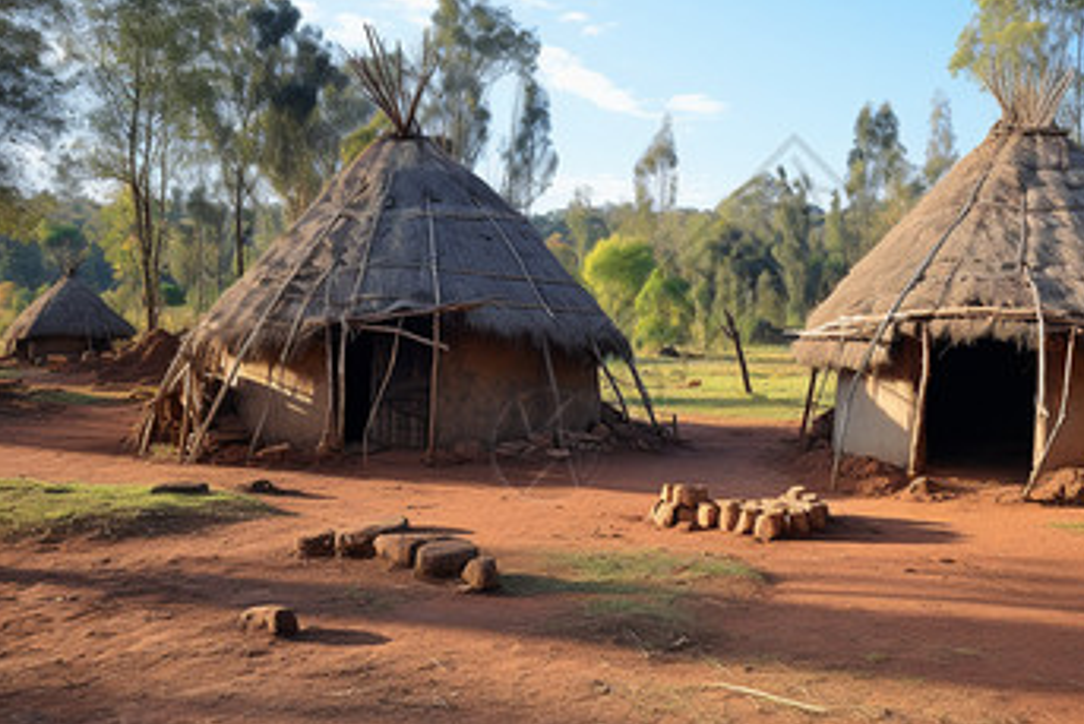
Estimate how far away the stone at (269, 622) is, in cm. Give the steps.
Endpoints: (238, 618), (299, 623)
Physical size ~ 33.0 cm
Size in pixels = sqrt((299 - 238)**2 + (623 - 618)**2) = 61 px
Focal length ~ 930 px
Depth = focal length * physical size / size in pixels = 930 * 33.0 / 61 = 503.1 cm
